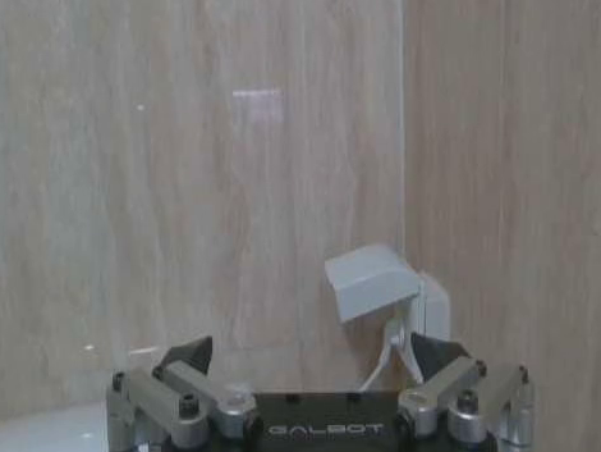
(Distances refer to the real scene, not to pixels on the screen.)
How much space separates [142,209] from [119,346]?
0.166 metres

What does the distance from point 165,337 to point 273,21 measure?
1.306 ft

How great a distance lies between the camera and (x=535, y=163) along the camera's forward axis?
1.242 feet

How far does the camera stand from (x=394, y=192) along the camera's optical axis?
672 millimetres

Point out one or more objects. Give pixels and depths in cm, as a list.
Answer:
- white wall box (374, 282): 53.8 cm

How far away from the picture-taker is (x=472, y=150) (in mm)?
477

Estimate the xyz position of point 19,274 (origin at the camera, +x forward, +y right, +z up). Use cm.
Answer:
(60.1, -41.4, -5.4)

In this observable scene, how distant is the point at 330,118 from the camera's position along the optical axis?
25.26 inches

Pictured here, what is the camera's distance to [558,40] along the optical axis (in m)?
0.345

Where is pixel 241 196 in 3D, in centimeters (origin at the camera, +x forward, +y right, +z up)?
(63.6, -9.2, 3.4)

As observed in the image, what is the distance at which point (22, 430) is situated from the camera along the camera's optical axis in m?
0.544

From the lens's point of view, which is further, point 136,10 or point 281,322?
point 281,322

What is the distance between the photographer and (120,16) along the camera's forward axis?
57.6cm

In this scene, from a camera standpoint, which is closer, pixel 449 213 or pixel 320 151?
pixel 449 213

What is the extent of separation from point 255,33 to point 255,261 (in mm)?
259

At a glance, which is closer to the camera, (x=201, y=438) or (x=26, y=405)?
(x=201, y=438)

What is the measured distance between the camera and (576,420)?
0.349m

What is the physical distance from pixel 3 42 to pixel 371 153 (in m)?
0.541
